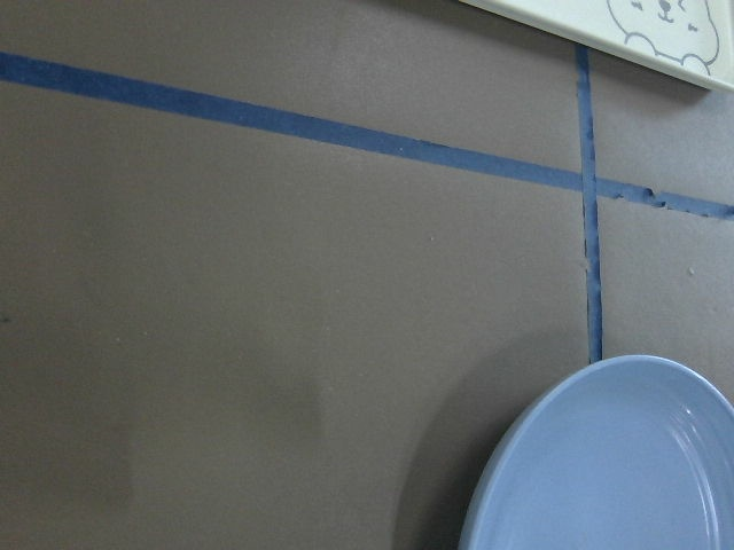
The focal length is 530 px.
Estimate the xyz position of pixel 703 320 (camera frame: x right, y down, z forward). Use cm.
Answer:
(19.6, 2.5, 31.0)

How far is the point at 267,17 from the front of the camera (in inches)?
8.44

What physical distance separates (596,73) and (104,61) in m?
0.247

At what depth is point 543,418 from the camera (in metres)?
0.232

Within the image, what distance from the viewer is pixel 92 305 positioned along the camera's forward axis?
0.175 metres

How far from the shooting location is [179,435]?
0.598ft

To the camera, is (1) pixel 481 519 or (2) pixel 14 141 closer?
(2) pixel 14 141

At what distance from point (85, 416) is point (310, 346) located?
0.079 meters

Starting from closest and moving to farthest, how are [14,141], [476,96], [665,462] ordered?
[14,141] < [476,96] < [665,462]

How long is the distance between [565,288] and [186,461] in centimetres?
19.0

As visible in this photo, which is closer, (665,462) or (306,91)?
(306,91)

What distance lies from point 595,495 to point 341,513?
0.424 feet

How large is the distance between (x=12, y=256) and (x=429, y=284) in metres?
0.154

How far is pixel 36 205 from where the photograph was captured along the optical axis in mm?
172

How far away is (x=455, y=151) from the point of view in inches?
9.73

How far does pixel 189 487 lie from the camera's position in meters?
0.182

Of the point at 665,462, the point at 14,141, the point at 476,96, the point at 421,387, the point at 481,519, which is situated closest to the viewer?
the point at 14,141

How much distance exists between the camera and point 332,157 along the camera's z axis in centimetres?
21.9

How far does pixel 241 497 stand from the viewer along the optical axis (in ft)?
0.619

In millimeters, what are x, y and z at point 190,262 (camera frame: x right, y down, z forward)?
(-63, -5, 191)

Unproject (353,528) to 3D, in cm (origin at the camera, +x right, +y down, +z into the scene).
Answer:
(-0.5, 9.6, 20.5)

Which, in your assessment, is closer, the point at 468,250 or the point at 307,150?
the point at 307,150

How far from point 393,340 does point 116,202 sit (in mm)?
117
